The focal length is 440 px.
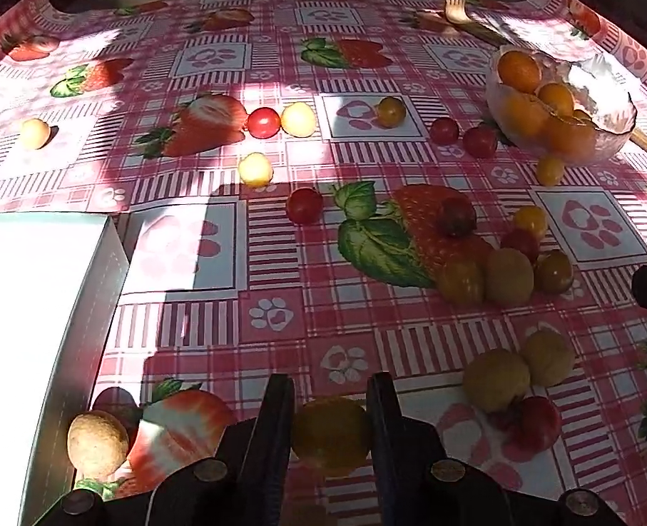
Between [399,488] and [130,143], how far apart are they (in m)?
0.29

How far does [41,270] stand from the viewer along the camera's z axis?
6.46 inches

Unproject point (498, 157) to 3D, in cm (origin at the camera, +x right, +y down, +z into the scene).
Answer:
(12.2, -7.4, 28.4)

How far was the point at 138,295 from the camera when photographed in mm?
199

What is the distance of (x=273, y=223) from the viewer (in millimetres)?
234

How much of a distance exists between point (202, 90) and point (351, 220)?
189mm

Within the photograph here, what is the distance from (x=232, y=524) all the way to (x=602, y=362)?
19.1 centimetres

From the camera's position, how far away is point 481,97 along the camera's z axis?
345 mm

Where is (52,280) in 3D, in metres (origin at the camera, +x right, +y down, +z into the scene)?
(-0.114, 0.007, 0.160)

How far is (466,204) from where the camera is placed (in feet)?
0.74

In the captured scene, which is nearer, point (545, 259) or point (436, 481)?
point (436, 481)

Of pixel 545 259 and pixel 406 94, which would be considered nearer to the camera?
pixel 545 259

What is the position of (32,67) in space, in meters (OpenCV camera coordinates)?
(-0.339, -0.229, 0.394)

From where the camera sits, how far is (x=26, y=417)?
0.12m

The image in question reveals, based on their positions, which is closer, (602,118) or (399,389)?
(399,389)

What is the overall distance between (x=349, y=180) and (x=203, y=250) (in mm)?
96

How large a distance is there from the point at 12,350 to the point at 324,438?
0.12 metres

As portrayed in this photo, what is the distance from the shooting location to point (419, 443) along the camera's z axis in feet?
0.28

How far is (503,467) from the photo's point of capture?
150 millimetres

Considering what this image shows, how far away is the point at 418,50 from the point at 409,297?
314mm

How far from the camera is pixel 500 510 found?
61mm

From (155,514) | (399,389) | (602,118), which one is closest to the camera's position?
(155,514)

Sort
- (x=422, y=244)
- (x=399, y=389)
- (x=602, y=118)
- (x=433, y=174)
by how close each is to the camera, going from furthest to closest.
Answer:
(x=602, y=118)
(x=433, y=174)
(x=422, y=244)
(x=399, y=389)
